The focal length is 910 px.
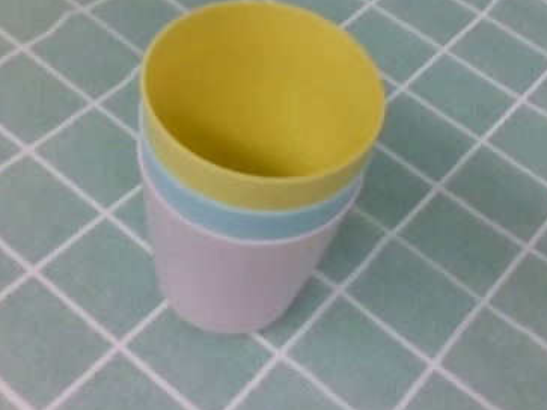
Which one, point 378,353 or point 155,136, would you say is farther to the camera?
point 378,353

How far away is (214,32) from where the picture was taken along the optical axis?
11.69 inches

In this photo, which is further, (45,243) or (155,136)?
(45,243)

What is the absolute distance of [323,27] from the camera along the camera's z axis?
29.1 centimetres

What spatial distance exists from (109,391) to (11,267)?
66mm

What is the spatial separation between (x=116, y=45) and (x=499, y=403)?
0.787 ft

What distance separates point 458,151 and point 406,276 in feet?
0.266

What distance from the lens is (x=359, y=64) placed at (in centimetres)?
28.7

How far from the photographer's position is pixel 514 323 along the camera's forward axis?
389mm

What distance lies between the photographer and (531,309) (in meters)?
0.394

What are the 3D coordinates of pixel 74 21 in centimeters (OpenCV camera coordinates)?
(-9.8, -9.1, 44.6)

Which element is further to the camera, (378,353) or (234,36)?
(378,353)

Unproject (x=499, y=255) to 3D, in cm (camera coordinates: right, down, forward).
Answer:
(10.0, 2.2, 40.8)

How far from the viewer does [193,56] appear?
0.981 ft

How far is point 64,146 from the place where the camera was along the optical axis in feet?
1.311

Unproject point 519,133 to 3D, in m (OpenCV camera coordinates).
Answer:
(0.122, -0.036, 0.454)

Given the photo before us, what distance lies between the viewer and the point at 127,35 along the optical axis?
0.447 meters

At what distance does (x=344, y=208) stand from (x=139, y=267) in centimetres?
11.1

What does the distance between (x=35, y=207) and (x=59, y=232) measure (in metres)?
0.016

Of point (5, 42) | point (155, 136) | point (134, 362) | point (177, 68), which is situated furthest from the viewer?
point (5, 42)

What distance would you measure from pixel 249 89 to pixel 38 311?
0.121 m

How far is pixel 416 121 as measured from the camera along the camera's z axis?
44.7cm

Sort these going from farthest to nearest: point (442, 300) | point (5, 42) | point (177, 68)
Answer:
point (5, 42) → point (442, 300) → point (177, 68)
